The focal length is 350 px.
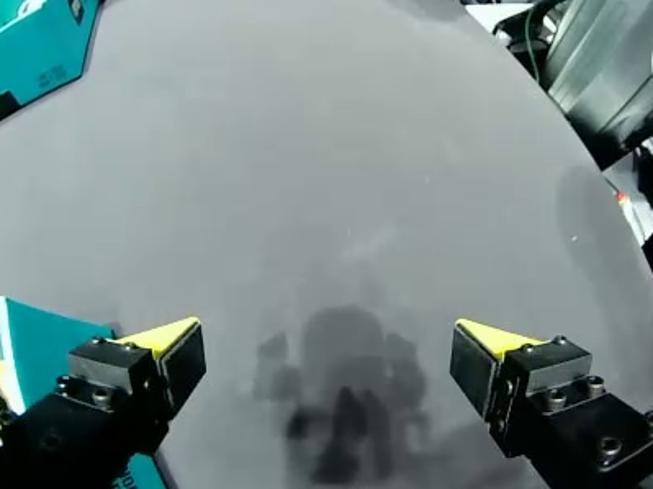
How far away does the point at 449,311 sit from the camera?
0.975ft

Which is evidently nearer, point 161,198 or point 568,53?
point 161,198

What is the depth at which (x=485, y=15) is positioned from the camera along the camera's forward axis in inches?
30.18

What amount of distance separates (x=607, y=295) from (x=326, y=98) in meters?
0.41

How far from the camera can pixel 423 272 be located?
0.31 metres

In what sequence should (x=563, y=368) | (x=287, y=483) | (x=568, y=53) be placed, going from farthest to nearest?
(x=568, y=53), (x=287, y=483), (x=563, y=368)

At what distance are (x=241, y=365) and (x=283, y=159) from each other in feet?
0.66

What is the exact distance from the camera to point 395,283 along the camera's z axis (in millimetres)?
304

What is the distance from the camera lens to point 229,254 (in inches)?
12.01

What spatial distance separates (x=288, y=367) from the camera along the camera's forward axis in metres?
0.28

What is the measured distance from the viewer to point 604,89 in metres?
0.52

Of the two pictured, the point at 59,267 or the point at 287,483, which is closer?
the point at 287,483

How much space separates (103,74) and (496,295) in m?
0.56

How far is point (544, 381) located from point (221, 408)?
263 mm

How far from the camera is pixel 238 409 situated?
0.26m

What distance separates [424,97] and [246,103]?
8.28 inches

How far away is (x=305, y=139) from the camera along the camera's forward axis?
1.138ft

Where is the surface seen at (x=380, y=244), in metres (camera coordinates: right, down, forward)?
(0.049, 0.000, 0.315)

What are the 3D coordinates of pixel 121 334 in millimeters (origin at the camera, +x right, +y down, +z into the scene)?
(-189, 88, 274)

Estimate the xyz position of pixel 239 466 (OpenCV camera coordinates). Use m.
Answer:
(-0.075, 0.193, 0.246)

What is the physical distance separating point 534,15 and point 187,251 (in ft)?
3.24

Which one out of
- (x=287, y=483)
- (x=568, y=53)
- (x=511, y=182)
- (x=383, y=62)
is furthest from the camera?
(x=568, y=53)

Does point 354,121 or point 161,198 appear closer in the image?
point 161,198
